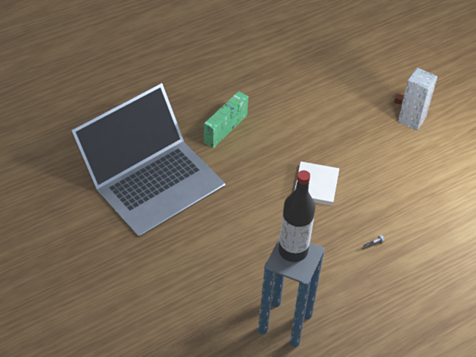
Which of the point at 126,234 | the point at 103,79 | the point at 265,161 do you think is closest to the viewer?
the point at 126,234

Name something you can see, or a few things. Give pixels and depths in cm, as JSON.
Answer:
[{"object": "bottle", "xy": [297, 221], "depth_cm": 237.5}]

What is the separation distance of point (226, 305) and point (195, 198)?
38.2cm

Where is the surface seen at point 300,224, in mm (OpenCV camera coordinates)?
(149, 110, 2384)

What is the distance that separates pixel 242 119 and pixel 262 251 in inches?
20.57

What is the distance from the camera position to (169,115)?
122.60 inches

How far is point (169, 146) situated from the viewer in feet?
10.274

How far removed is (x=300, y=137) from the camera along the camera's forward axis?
3.203m

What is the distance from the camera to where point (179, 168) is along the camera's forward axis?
308.3cm

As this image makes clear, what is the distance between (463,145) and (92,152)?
118.8 centimetres

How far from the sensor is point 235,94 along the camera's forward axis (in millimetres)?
3183

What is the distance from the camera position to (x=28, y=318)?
2739mm

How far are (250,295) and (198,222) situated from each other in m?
0.297

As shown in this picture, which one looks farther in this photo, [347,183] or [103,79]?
[103,79]

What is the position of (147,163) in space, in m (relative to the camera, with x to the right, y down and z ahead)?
(-0.281, -0.047, 3.092)

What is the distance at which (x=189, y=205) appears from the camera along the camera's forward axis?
2995 millimetres

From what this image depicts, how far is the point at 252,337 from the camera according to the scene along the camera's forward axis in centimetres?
273.0

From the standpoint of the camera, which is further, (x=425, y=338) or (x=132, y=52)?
(x=132, y=52)
